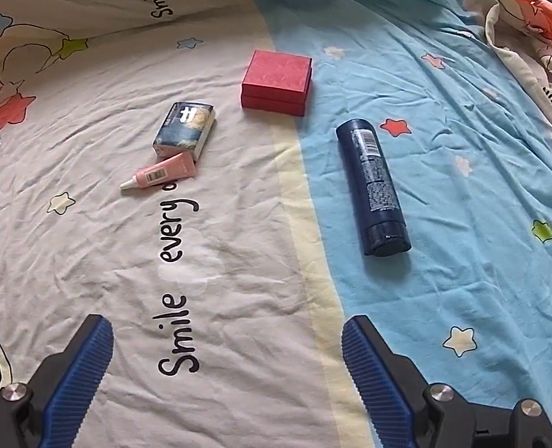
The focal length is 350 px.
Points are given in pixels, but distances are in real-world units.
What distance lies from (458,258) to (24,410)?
0.328m

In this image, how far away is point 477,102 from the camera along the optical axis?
38.3cm

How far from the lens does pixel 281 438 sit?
8.99 inches

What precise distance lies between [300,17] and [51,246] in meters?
0.455

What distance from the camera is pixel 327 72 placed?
40.0cm

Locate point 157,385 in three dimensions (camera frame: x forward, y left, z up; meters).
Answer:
(0.243, 0.091, -0.129)

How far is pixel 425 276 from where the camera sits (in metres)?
0.286

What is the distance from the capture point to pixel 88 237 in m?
0.296

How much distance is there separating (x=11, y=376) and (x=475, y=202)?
488 millimetres

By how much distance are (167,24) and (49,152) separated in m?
0.274

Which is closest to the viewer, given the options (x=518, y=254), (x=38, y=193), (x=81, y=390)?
(x=81, y=390)

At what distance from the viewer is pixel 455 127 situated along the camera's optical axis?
366 millimetres

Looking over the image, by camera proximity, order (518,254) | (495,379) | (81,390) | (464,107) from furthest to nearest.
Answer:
(464,107) → (518,254) → (495,379) → (81,390)

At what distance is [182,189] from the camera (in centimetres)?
32.1

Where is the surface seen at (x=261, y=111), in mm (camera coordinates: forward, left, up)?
(369, 14, 123)

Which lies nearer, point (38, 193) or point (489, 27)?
point (38, 193)

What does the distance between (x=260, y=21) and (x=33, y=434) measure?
0.534 metres

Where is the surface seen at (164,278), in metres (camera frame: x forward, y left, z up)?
(0.281, 0.093, -0.046)

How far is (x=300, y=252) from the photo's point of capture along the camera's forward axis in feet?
0.967

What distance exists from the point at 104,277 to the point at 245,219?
0.447 feet

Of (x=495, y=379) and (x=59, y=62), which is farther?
(x=59, y=62)

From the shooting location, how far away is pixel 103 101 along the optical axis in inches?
15.03

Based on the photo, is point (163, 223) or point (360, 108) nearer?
point (163, 223)
